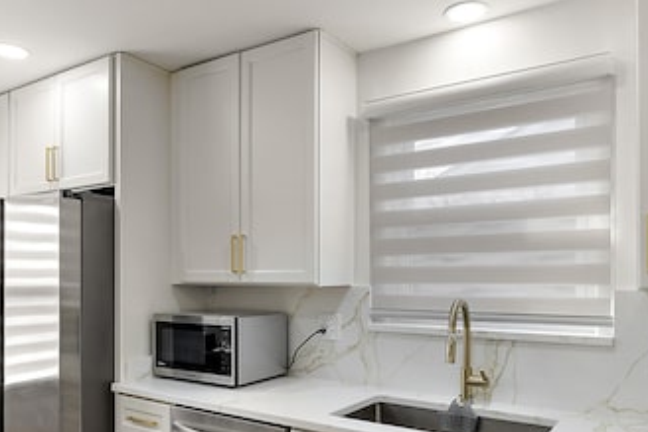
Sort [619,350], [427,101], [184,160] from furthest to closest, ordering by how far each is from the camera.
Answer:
[184,160]
[427,101]
[619,350]

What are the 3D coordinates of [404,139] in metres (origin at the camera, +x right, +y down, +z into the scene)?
(0.36, -0.33, 2.48)

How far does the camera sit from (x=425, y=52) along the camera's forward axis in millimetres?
2435

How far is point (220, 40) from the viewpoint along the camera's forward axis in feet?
8.27

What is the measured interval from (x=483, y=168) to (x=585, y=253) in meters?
0.53

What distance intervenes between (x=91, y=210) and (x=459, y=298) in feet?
5.33

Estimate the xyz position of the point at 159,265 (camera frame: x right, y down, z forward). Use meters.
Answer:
(-0.81, 0.26, 2.71)

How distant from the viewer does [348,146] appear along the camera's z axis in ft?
8.31

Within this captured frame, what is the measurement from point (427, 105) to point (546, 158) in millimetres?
540

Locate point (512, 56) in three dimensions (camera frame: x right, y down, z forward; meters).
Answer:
(0.74, -0.62, 2.21)

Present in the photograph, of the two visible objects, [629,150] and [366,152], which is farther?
[366,152]

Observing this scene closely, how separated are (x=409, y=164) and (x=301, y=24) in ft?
2.42

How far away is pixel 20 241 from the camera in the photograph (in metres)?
2.42

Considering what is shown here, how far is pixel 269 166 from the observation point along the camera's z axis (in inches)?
97.1

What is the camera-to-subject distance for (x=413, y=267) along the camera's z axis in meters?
2.39

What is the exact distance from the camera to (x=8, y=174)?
10.1ft

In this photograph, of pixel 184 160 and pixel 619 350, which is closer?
pixel 619 350

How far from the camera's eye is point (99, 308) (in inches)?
94.3

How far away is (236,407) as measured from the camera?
1976 mm

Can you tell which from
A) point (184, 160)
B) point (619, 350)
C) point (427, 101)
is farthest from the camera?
point (184, 160)

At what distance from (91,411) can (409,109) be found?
75.0 inches

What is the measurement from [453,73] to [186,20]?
1.11 m
